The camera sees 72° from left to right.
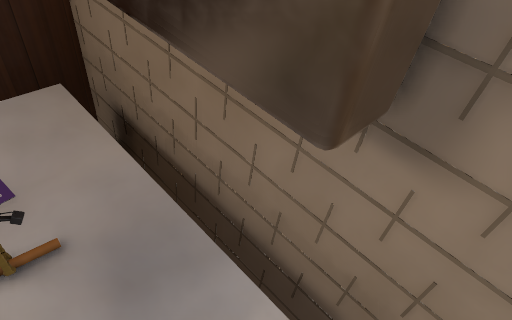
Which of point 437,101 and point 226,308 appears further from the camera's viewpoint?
point 226,308

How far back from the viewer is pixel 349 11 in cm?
40.0

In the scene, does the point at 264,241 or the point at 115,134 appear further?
the point at 115,134

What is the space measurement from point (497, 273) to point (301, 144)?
1.557 feet

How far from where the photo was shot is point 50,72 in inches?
65.72

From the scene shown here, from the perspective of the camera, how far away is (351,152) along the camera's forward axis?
0.775 metres

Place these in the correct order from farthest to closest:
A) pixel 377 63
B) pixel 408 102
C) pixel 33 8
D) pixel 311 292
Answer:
1. pixel 33 8
2. pixel 311 292
3. pixel 408 102
4. pixel 377 63

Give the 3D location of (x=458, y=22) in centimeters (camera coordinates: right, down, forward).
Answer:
(30.0, -20.4, 52.1)

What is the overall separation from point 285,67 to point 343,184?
415 millimetres

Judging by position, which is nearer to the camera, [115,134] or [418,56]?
[418,56]

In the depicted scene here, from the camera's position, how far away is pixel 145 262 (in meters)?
0.982

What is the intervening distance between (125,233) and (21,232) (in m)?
0.285

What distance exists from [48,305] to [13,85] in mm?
1154

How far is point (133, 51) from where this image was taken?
1.320m

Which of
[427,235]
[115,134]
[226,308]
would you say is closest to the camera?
[427,235]

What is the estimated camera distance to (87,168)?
119.9cm

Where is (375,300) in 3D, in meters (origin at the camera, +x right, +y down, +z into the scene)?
(0.318, 0.374, 0.937)

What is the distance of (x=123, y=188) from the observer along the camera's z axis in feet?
3.797

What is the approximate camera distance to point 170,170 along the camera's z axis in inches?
61.59

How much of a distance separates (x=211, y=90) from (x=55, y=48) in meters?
1.017

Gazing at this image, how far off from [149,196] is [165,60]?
0.456m

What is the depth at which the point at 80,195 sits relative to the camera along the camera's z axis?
1.117 m

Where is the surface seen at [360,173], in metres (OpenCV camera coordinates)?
(0.233, 0.030, 0.783)
